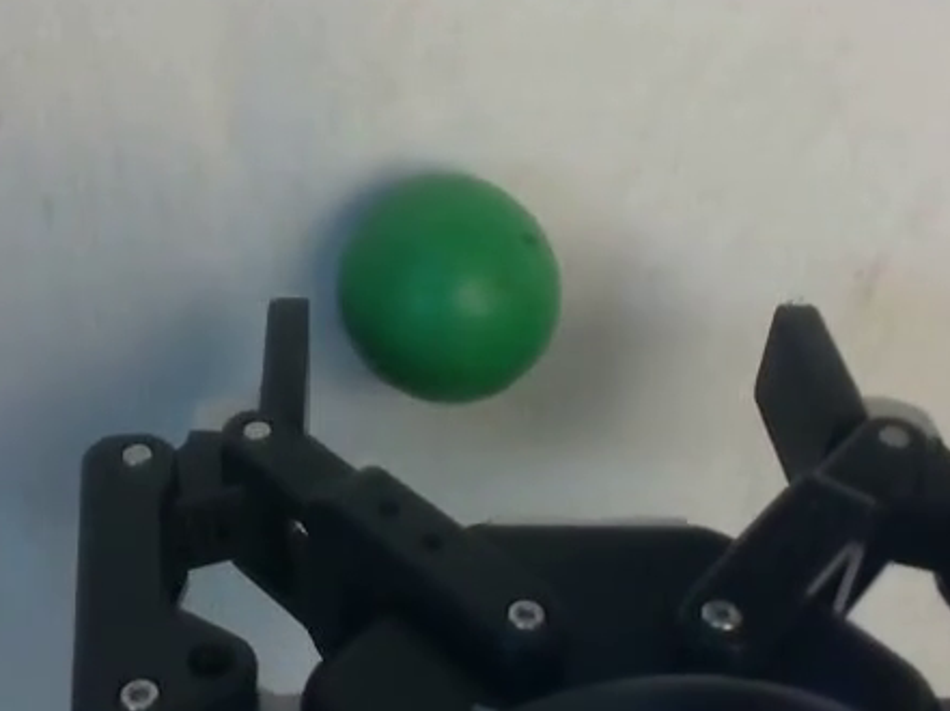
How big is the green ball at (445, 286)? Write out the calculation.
True span ≈ 4.1 cm
Edge pixels: (370, 211), (526, 366)
Span in pixels = √((526 − 370)² + (366 − 211)²) = 220 px
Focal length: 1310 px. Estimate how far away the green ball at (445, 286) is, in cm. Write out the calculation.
Depth = focal length × true span ÷ span in pixels = 1310 × 4.1 ÷ 220 = 24.4 cm
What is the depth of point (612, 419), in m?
0.307
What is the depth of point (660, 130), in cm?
26.3
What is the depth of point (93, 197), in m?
0.259
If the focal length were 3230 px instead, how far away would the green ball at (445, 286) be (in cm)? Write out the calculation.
Depth = focal length × true span ÷ span in pixels = 3230 × 4.1 ÷ 220 = 60.2 cm
